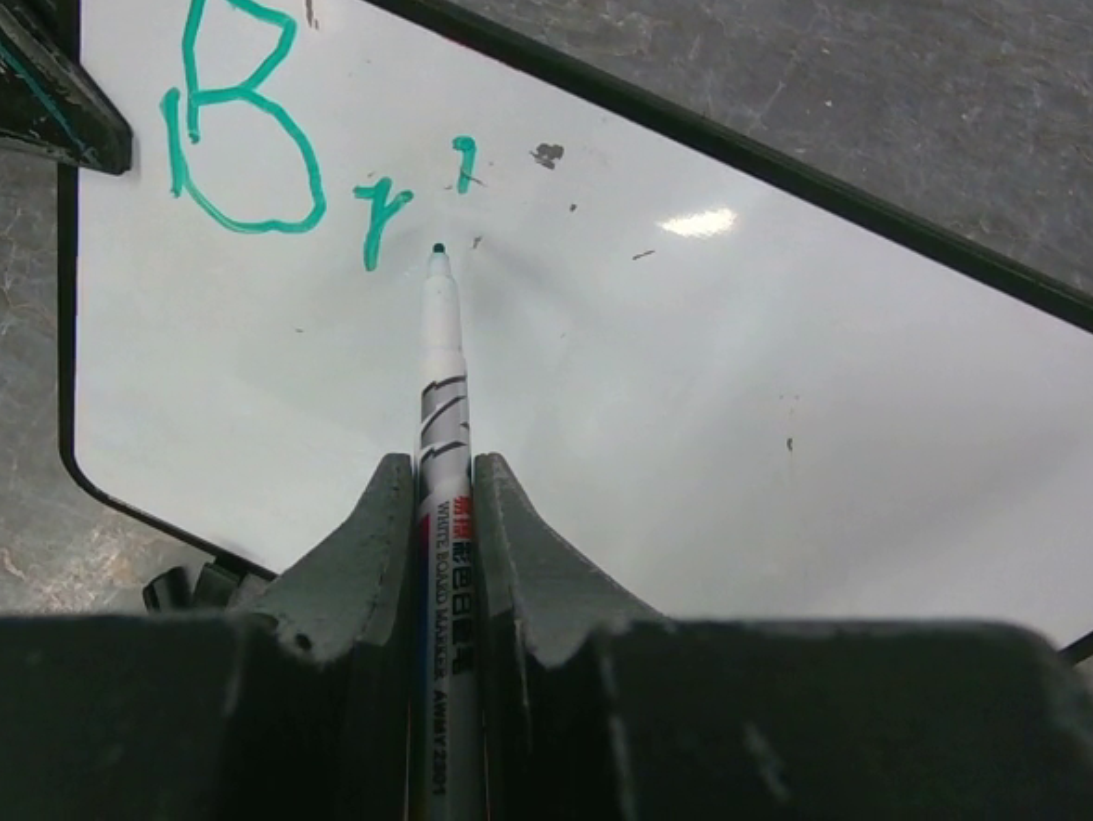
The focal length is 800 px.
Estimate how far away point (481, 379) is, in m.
0.213
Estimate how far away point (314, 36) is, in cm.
17.0
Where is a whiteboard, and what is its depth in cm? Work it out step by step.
Location: (806, 430)
Edges: (79, 179), (1088, 632)
Apparent span = √((1088 - 79)² + (632 - 179)²) = 1106 px
Real span ≈ 28.8 cm
Depth = focal length × real span / apparent span = 800 × 28.8 / 1106 = 20.8 cm
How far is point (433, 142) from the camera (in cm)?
17.7
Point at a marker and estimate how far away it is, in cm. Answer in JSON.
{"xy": [446, 775], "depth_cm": 9.5}
